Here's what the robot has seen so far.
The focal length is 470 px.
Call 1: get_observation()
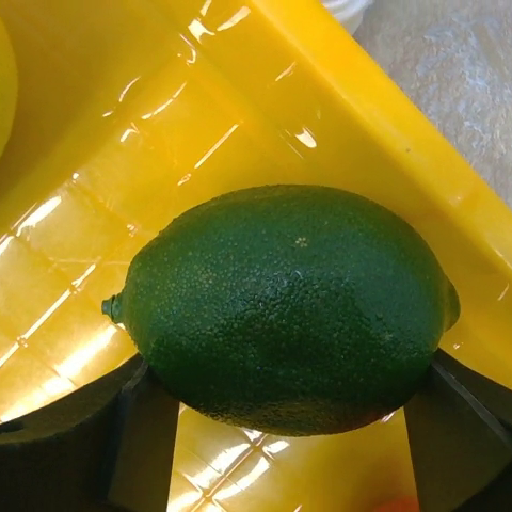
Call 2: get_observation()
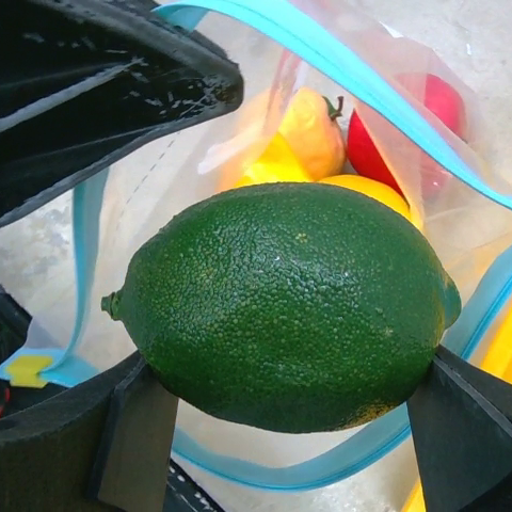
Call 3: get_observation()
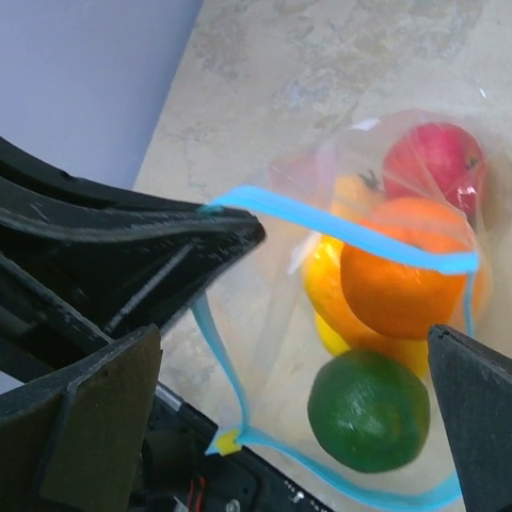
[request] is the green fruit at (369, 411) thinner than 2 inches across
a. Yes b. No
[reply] b. No
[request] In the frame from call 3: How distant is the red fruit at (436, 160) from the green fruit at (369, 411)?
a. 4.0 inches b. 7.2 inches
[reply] b. 7.2 inches
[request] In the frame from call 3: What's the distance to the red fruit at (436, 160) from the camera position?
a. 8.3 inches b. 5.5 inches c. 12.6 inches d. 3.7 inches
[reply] c. 12.6 inches
